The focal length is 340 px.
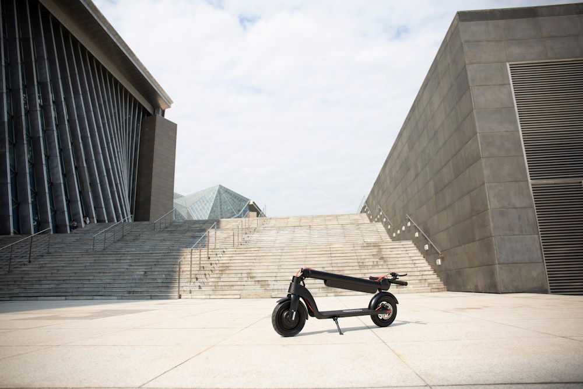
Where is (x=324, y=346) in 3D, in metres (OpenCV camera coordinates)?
(0.34, 1.56, 3.54)

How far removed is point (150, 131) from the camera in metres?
45.5

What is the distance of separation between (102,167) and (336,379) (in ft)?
119

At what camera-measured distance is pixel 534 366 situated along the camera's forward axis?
8.25 ft

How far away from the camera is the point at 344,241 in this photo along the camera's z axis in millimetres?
18312

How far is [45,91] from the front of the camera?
90.0ft

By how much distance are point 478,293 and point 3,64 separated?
30.7 m

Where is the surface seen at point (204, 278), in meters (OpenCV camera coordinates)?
(-3.34, 3.22, 13.20)

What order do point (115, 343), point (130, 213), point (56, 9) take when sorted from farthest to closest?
point (130, 213) > point (56, 9) > point (115, 343)

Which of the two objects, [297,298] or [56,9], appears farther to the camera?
[56,9]

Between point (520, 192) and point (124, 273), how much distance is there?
14.2 metres

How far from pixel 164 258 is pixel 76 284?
11.2 feet

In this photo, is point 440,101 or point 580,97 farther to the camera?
point 440,101

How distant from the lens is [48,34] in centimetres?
2972

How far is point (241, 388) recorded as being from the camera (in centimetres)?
227

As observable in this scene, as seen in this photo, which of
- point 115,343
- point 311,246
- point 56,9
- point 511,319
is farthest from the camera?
point 56,9

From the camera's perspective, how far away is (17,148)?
23.9m

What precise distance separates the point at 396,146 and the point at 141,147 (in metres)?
36.2

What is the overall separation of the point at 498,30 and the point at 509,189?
17.1 ft

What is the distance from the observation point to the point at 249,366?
2811mm

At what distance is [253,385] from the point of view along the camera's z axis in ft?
7.64

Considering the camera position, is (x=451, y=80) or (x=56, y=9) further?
(x=56, y=9)

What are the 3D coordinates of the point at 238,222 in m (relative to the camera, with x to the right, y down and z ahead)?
(-3.58, 1.90, 23.38)
